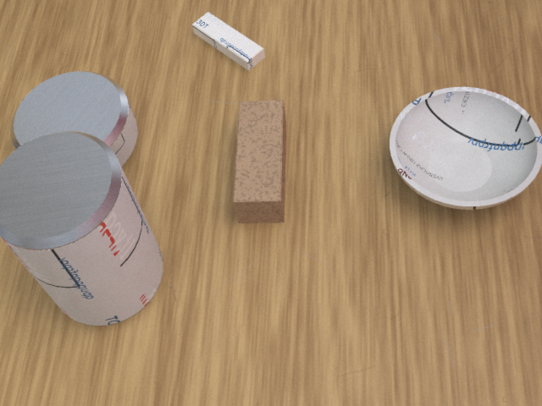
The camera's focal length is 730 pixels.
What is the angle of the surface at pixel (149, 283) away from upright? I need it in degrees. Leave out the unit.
0

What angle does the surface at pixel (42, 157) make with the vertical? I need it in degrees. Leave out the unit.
90

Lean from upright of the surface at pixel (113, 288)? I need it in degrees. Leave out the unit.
0

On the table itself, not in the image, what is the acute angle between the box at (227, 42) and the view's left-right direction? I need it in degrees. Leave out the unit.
45

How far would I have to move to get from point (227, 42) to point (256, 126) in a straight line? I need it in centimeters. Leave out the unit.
9.9

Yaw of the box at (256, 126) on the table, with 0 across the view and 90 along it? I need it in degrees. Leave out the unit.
88

